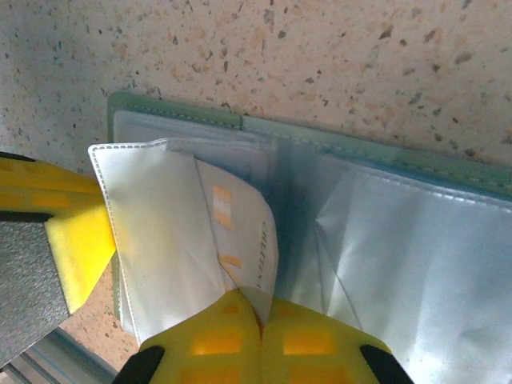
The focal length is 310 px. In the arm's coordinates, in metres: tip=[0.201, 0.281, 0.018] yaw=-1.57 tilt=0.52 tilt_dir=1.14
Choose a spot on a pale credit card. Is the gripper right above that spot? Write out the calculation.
Pale credit card: at (238, 228)
Spot straight below the gripper: (279, 290)
Offset right in the picture ≈ -0.005 m
Offset up in the picture ≈ 0.026 m
Picture right, in the arm's axes = (cos(yaw), sin(yaw)) = (cos(-1.57), sin(-1.57)) = (0.001, -1.000)
Picture up, in the arm's axes = (-sin(yaw), cos(yaw)) = (1.000, 0.001)
Move = offset right × picture right + offset up × picture up = -0.005 × (0.001, -1.000) + 0.026 × (1.000, 0.001) = (0.026, 0.005) m
Goal = tip + move = (0.201, 0.281) + (0.026, 0.005) = (0.227, 0.286) m
Length of the move = √(0.026² + 0.005²) = 0.026 m
Lined up (within 0.02 m)? 0.026 ≥ 0.02, so no
